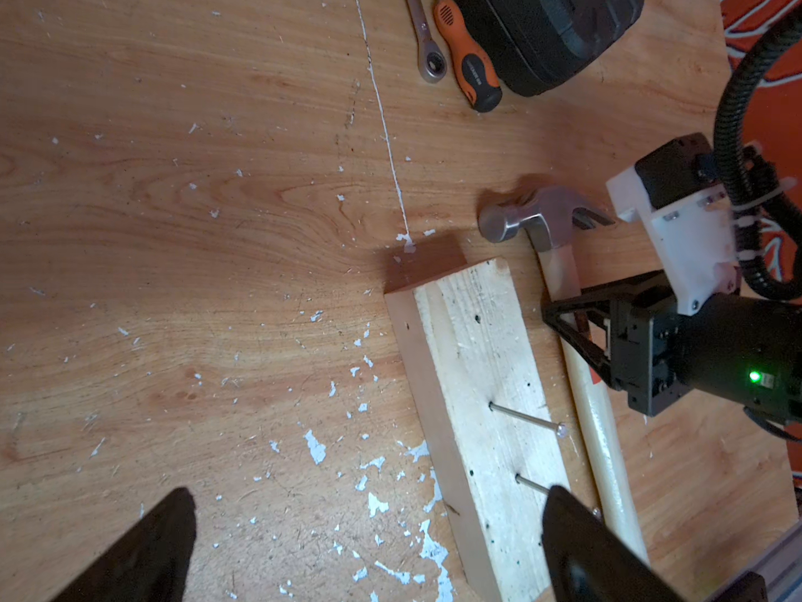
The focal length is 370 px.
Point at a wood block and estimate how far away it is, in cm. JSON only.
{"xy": [456, 315], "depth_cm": 23.2}
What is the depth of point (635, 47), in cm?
42.0
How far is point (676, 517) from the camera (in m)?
0.371
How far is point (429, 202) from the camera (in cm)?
28.0
